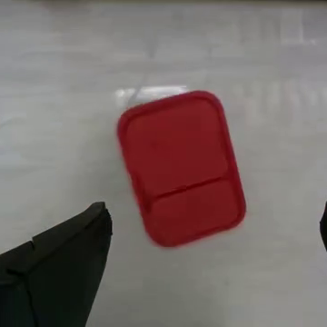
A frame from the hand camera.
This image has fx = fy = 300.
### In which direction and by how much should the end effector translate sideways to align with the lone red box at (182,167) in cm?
1.3 centimetres left

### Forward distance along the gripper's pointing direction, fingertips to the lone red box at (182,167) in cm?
roughly 2.2 centimetres

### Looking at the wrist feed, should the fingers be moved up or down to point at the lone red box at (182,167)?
up

